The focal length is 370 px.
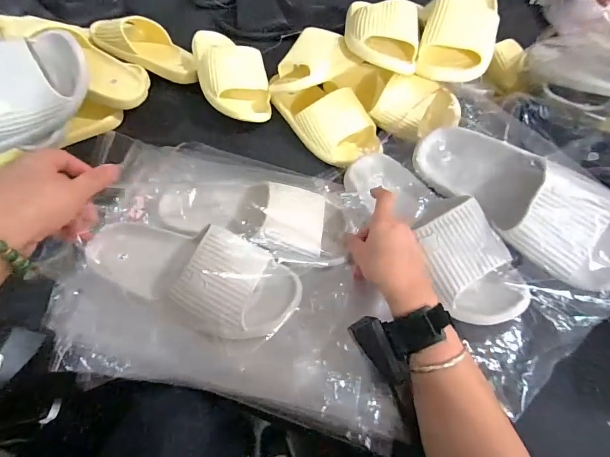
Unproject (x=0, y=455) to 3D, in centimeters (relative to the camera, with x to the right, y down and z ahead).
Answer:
(-49.7, 37.1, 59.6)

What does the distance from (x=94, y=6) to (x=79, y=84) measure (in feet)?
1.450

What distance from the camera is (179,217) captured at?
19.29 inches

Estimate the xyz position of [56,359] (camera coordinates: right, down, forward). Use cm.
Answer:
(-27.1, 14.3, 39.8)

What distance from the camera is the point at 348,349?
41.6cm

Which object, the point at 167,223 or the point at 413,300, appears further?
the point at 167,223

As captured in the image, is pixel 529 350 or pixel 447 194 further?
pixel 447 194

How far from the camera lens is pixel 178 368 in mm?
395

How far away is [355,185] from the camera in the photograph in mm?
536

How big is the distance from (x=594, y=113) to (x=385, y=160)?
1.017ft

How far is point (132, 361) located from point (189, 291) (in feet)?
0.322

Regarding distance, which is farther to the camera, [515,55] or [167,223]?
[515,55]

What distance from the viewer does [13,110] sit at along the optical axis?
0.482 meters

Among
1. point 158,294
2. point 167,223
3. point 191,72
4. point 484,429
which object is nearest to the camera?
point 484,429

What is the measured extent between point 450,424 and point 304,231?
0.253 m

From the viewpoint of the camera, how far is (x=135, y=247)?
1.531 ft

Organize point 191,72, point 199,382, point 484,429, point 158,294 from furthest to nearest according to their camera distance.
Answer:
point 191,72
point 158,294
point 199,382
point 484,429

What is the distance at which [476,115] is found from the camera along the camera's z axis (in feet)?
1.656

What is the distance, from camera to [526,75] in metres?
0.578

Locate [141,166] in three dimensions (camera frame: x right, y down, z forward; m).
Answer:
(-0.244, -0.092, 0.545)

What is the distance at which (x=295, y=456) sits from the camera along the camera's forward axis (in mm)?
466

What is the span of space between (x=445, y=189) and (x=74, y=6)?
0.875 meters

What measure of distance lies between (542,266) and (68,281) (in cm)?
57.2
